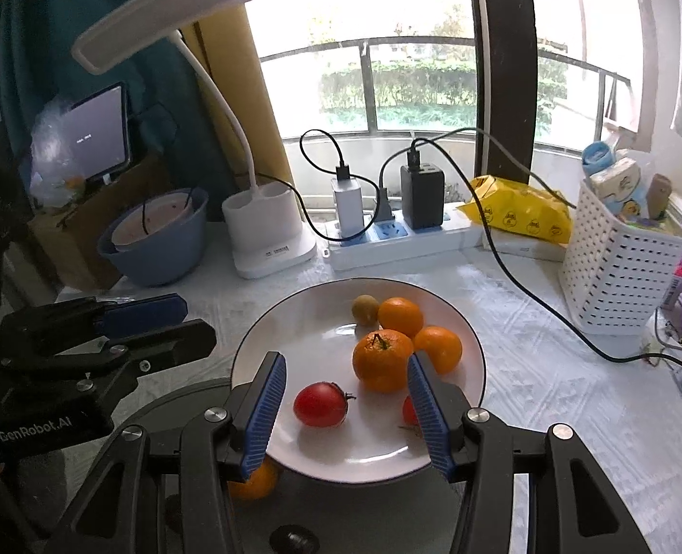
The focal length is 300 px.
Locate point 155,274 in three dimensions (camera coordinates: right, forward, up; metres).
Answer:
(-0.225, 0.311, 0.003)

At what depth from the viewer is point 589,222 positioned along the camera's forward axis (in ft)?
0.621

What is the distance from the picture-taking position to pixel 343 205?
30.7 cm

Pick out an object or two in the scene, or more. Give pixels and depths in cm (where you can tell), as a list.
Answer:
- kiwi (366, 309): 24.4 cm
- yellow bag (519, 210): 27.7 cm
- power strip (399, 239): 31.4 cm
- black cable (551, 309)
- white plate (254, 350): 21.8 cm

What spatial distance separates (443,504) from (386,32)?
6.345 ft

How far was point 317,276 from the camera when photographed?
32.3 centimetres

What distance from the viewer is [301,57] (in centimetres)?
147.5

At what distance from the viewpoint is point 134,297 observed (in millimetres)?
325

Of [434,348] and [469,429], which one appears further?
[434,348]

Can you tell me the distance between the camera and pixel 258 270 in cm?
32.8

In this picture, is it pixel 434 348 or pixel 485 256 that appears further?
pixel 485 256

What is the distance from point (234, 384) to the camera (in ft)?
0.607

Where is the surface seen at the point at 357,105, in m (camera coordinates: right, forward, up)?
(0.100, 1.638, 1.070)

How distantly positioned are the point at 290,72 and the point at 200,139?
1643mm

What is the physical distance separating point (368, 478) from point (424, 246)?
249mm

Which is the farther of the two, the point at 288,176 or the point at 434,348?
the point at 288,176

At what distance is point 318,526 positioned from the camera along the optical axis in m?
0.131

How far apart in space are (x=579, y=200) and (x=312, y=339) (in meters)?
0.280
